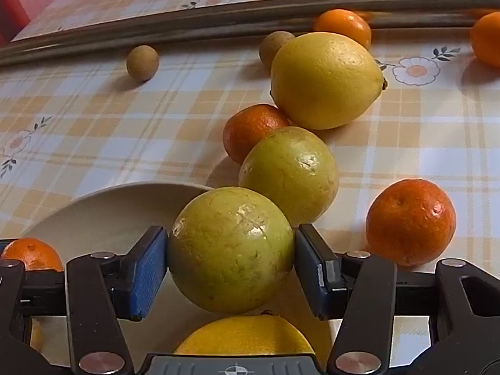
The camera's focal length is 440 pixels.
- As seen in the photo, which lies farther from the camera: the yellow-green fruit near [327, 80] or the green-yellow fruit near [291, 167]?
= yellow-green fruit
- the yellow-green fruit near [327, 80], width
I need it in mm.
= 56
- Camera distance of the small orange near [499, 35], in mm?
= 227
